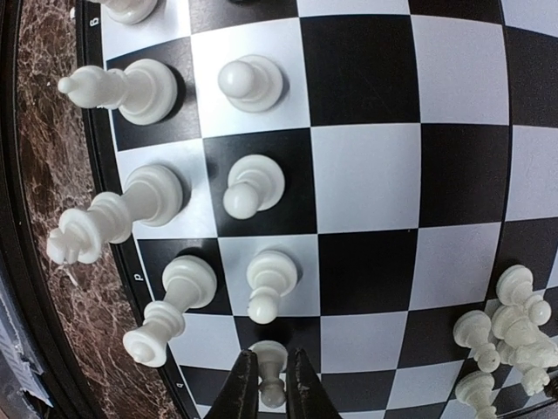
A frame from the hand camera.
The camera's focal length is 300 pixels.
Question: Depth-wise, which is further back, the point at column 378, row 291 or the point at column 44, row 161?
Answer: the point at column 44, row 161

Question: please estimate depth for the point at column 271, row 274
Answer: 0.086 metres

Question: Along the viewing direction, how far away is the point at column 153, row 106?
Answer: 0.075 metres

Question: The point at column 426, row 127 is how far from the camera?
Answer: 0.074 metres

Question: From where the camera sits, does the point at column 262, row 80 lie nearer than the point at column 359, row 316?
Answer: yes

